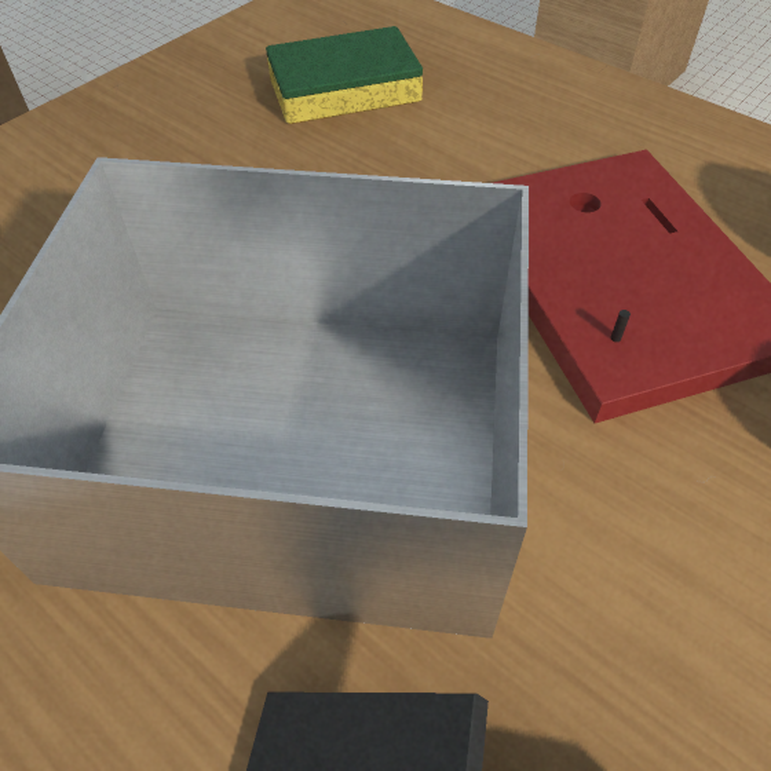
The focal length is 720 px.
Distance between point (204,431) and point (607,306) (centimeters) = 20.0
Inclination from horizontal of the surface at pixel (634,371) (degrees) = 0
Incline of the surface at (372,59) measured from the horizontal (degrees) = 0
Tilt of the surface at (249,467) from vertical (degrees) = 90
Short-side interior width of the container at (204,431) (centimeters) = 14.5
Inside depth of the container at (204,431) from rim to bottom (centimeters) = 8.8
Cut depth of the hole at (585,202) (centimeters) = 0.8
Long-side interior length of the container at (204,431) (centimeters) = 17.4
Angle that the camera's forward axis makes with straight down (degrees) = 38
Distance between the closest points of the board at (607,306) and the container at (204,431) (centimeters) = 1.9
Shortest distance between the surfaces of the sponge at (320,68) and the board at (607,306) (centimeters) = 11.3
